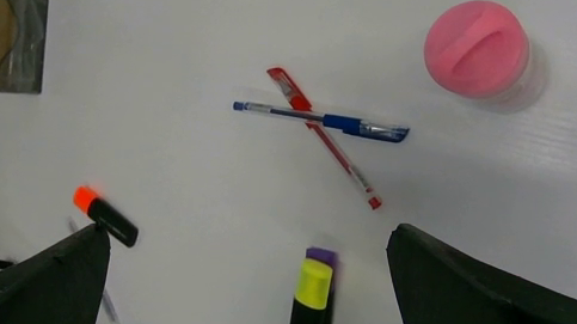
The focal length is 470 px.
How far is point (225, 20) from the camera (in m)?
0.44
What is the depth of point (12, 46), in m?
0.58
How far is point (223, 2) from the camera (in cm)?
44.0
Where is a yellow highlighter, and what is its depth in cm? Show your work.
Location: (311, 299)
Edges: (291, 317), (323, 323)
Apparent span = √((323 − 291)² + (323 − 317)²) = 33 px
True span ≈ 2.5 cm
Depth = focal length × true span / apparent span = 470 × 2.5 / 33 = 35.6 cm
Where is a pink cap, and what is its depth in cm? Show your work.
Location: (478, 46)
Edges: (442, 15), (512, 85)
Apparent span = √((512 − 442)² + (85 − 15)²) = 99 px
True span ≈ 4.5 cm
Depth = focal length × true span / apparent span = 470 × 4.5 / 99 = 21.4 cm
